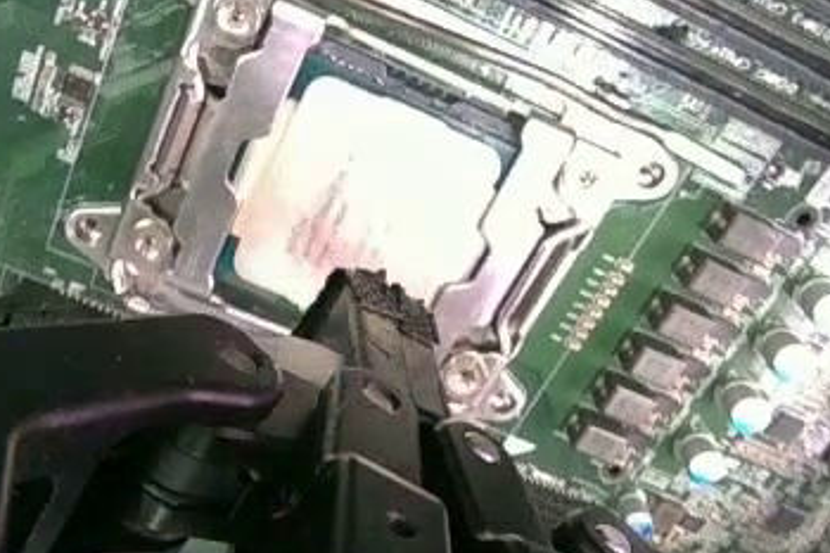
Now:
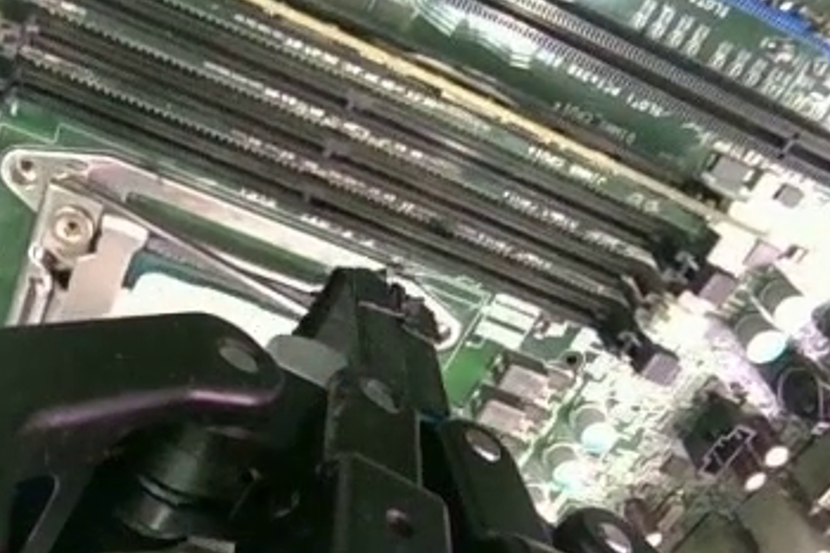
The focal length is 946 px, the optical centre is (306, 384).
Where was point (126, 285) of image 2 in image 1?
[293, 95]
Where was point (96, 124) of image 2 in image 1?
out of view
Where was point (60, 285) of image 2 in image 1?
[214, 95]
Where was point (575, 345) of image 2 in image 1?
[810, 198]
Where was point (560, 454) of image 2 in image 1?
[780, 340]
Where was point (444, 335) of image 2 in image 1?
[656, 181]
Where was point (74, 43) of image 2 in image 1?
out of view
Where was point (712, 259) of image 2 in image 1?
out of view
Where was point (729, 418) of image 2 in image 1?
out of view
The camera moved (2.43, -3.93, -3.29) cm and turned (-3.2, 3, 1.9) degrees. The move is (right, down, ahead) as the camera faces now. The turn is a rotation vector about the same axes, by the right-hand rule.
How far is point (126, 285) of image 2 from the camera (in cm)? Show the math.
Same point in image 1: (293, 95)
Lens distortion: small
Corrected for the turn = (293, 95) rotated by (3.2, -3, -1.9) degrees = (232, 37)
Shift in y = 37 − 285 = -248 px
Pixels from centre = 37 − 384 = -347 px
Depth = (focal length × move down − pixels from centre × move ahead) ÷ shift = (946 × (-3.93) − (-347) × (-3.29)) ÷ (-248) = (-3717.78 − 1141.63) ÷ (-248) = -4859.41 ÷ (-248) = 19.6 cm
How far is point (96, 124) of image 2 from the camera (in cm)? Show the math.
Same point in image 1: out of view, so can't triangulate
Depth ≈ 18.0 cm
